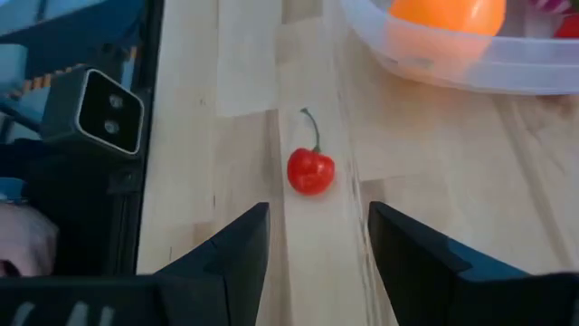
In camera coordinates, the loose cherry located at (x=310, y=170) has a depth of 16.3 cm.
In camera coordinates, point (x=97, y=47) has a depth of 24.3 cm.
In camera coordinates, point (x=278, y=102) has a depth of 19.6 cm.
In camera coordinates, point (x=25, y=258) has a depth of 17.1 cm.
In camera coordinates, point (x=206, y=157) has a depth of 19.4 cm.
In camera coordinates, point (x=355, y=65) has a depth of 19.3 cm.
